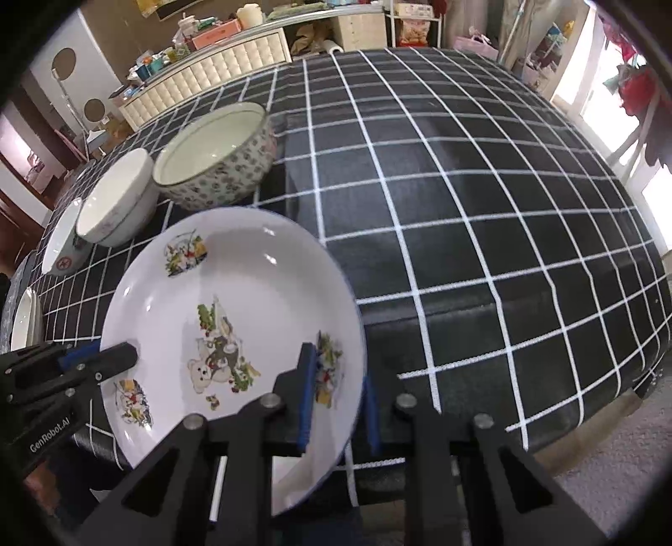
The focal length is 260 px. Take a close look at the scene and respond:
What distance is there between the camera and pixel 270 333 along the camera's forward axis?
13.9cm

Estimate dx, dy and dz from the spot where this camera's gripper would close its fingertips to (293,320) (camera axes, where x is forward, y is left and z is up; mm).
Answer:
(9, 25, 17)

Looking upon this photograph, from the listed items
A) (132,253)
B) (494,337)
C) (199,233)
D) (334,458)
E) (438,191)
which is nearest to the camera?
(334,458)

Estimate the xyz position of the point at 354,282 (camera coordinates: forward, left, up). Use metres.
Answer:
(0.157, -0.011, 0.002)

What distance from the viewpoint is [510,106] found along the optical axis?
216 mm

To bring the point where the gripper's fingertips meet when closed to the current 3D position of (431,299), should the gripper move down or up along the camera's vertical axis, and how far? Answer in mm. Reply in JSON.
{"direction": "up", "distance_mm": 28}

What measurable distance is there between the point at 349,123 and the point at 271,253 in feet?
0.56

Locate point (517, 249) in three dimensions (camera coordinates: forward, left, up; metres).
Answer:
(0.148, -0.128, 0.026)

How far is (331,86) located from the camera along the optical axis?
0.860ft

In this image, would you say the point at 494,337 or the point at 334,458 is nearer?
the point at 334,458

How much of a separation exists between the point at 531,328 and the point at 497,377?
0.04 meters

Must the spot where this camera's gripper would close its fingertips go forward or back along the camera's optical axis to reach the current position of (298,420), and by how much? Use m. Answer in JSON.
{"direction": "back", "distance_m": 0.061}

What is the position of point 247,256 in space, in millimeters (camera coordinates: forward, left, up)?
(151, 55, 18)

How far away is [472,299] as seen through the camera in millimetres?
142

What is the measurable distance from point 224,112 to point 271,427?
242 mm

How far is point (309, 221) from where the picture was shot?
17.9cm

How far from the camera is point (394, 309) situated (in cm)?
14.7

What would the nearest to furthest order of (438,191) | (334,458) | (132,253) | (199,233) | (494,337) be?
(334,458) < (494,337) < (199,233) < (438,191) < (132,253)

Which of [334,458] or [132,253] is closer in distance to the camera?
[334,458]

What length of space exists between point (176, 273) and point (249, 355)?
3.20 inches

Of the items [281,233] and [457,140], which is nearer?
[281,233]

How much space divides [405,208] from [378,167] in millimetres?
47

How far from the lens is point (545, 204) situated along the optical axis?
158 mm

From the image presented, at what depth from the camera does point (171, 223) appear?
0.20 meters

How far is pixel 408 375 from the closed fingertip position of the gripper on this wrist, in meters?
0.04

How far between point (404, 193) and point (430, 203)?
0.02 meters

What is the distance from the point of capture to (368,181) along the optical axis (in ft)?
0.61
